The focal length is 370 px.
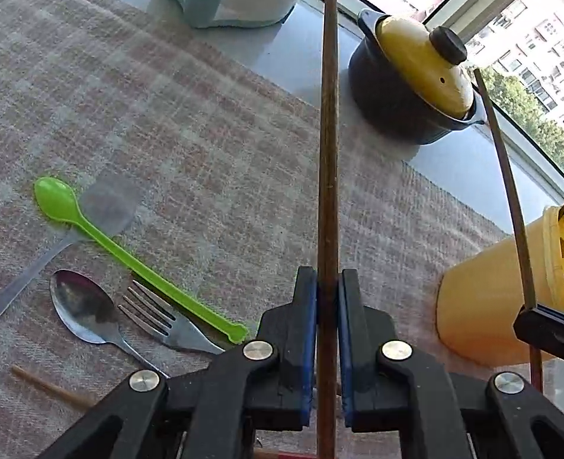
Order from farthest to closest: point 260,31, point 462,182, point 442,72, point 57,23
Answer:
point 462,182 > point 260,31 > point 442,72 > point 57,23

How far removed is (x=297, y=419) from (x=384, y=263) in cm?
26.3

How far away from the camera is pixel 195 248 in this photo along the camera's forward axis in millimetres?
249

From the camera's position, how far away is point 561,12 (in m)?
0.357

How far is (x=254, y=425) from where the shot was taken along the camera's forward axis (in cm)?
7.2

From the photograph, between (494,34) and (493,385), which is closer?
(493,385)

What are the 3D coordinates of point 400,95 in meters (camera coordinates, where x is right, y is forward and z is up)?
(0.118, 0.333, 0.133)

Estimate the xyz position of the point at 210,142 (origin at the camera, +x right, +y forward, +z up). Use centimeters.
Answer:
(-5.8, 28.5, 6.9)

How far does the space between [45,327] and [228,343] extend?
0.392ft

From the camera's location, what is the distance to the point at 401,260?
33.0 centimetres

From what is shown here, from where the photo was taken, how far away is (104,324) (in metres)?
0.200

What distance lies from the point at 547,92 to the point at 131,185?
0.657m

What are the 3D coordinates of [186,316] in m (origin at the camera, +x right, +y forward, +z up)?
(-0.062, 0.227, -0.057)

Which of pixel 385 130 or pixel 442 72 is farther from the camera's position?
pixel 385 130

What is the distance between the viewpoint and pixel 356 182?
342 millimetres

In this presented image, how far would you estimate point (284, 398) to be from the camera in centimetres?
7.3

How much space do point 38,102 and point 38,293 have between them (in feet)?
0.472

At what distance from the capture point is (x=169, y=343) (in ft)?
0.709

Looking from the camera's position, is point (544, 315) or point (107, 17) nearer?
point (544, 315)

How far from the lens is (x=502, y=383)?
0.206 feet

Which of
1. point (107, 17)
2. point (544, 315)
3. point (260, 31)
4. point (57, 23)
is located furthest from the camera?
point (260, 31)

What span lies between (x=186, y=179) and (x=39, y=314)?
144mm

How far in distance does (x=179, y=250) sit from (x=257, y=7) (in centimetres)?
25.7
